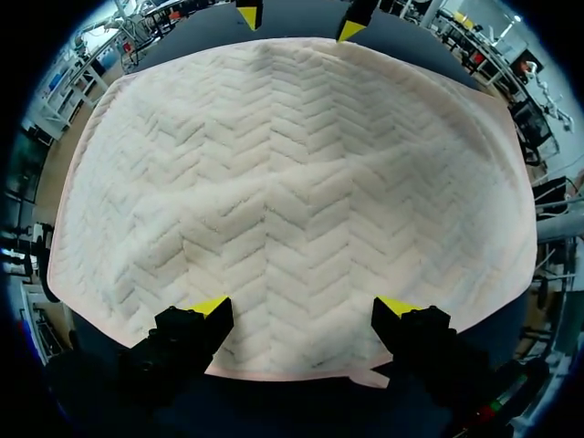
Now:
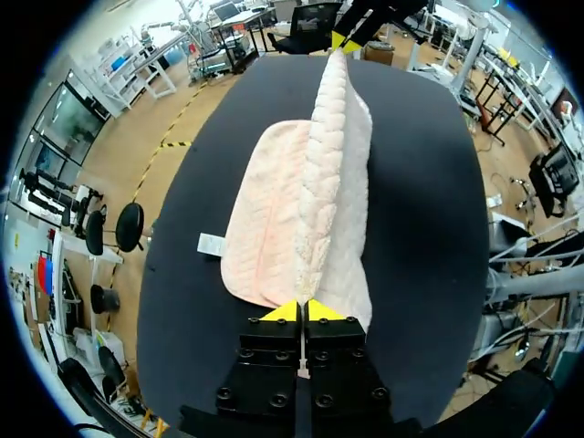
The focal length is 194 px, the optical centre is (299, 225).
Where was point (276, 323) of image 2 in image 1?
on the gripper
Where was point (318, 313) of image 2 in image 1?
moved
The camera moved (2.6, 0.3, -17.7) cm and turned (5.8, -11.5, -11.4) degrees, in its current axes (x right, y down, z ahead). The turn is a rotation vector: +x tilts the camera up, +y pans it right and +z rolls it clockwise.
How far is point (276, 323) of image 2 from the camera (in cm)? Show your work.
Match in image 1: it moves with the camera, so can't triangulate
Depth by eye ≈ 8.1 cm
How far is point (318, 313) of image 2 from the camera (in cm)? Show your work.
Match in image 1: it moved, so can't triangulate
Depth by eye ≈ 9.1 cm
